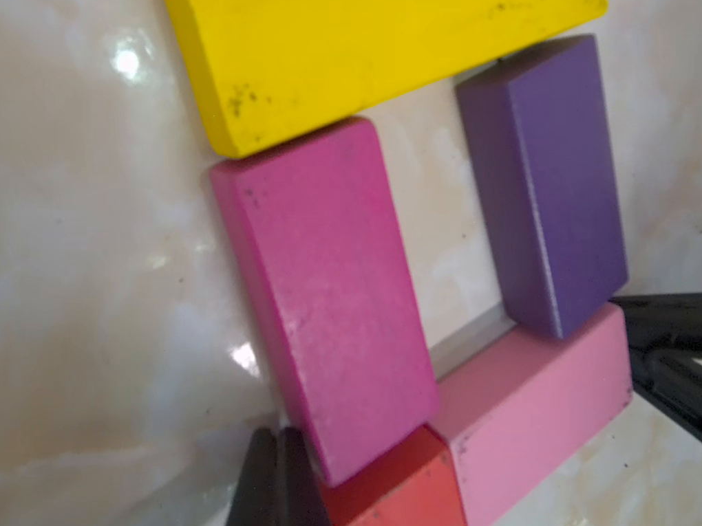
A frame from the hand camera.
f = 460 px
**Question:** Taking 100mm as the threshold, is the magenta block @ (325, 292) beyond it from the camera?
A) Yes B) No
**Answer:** B

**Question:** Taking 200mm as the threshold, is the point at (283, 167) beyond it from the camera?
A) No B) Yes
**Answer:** A

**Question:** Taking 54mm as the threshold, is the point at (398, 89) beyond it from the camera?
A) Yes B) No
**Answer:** A

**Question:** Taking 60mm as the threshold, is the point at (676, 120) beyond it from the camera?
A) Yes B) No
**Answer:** A

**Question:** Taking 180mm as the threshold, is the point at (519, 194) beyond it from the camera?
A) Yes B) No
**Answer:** B

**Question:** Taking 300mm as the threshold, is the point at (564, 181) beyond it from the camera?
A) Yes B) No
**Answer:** B

